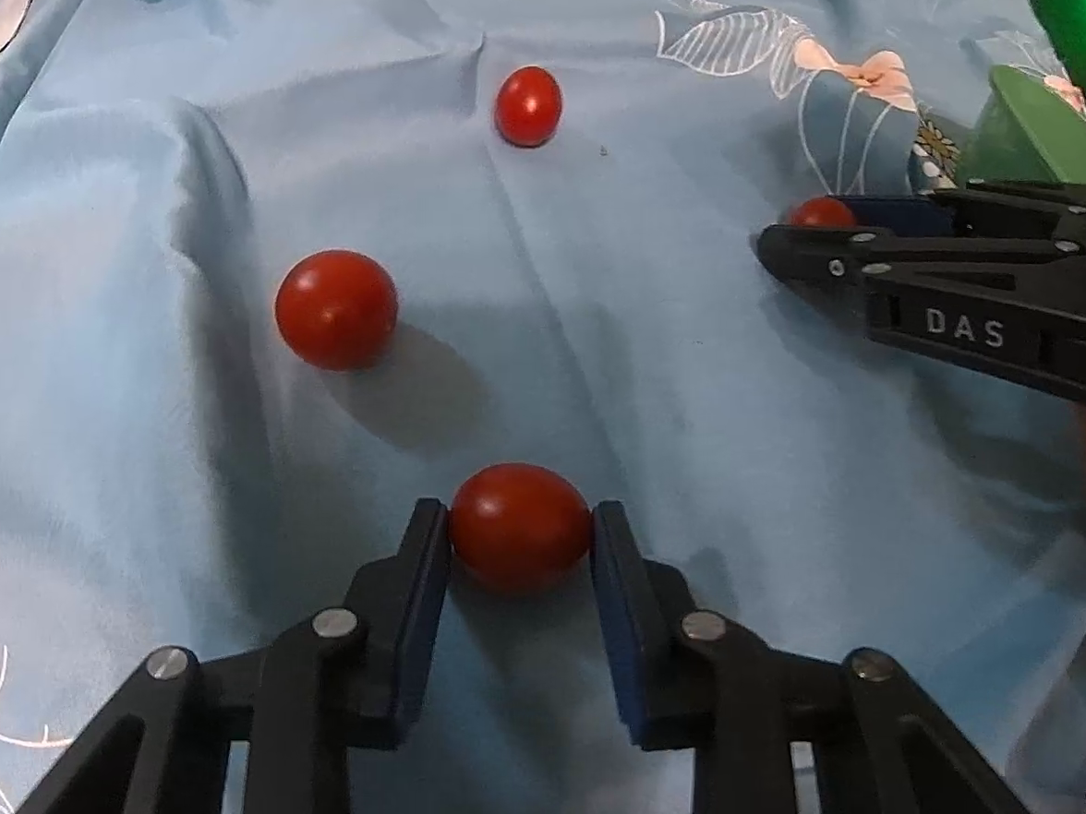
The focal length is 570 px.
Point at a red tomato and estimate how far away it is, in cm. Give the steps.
Position in the image: (338, 299)
Opposite edges: (336, 250), (336, 370)
Size in the image = 370 − 250 = 120 px
True size ≈ 3.0 cm
Depth = focal length × true size / size in the image = 570 × 3.0 / 120 = 14.2 cm
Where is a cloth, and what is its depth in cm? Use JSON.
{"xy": [61, 448], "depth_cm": 11.4}
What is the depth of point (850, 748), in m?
0.052
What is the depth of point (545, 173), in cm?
19.3
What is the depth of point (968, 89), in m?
0.349
